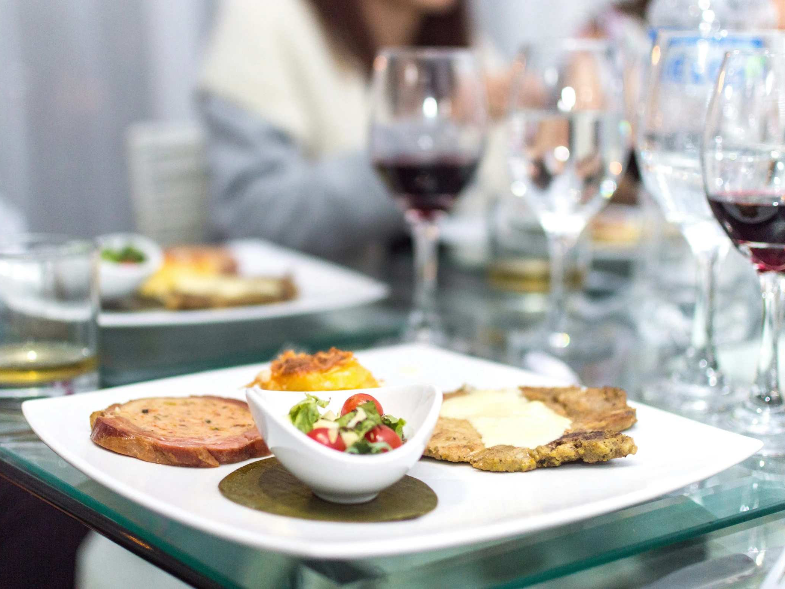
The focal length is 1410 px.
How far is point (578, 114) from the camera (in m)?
0.928
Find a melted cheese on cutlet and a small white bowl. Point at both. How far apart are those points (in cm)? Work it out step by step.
Melted cheese on cutlet: pixel (507, 418), depth ≈ 68.6 cm
Small white bowl: pixel (340, 464), depth ≈ 57.5 cm
Offset across the image ≈ 8.1 cm
Depth offset = 68.6 - 57.5 = 11.1 cm
Total distance = √(offset across the image² + depth offset²) = √(8.1² + 11.1²) = 13.7 cm
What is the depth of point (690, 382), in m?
0.816
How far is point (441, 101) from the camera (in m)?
0.983
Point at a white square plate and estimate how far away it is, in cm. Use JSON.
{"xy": [453, 484], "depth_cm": 61.8}
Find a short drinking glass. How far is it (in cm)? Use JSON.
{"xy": [25, 319], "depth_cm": 81.0}
